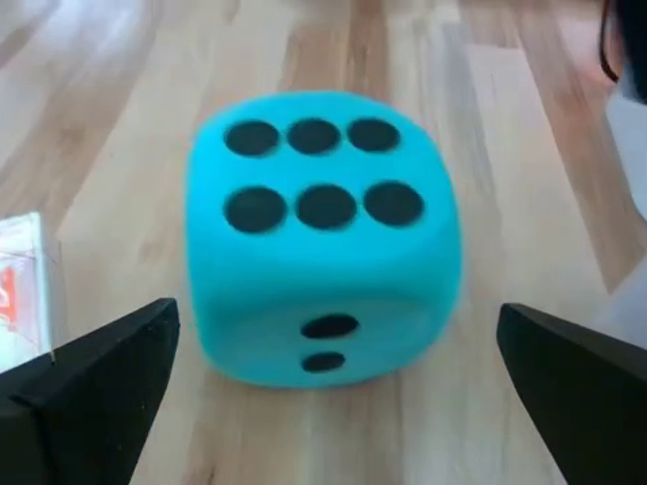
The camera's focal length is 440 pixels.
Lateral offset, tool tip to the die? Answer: Left by 0.4 cm.
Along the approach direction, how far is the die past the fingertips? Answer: Approx. 1.2 cm.
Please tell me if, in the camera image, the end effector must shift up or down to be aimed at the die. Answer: Up.
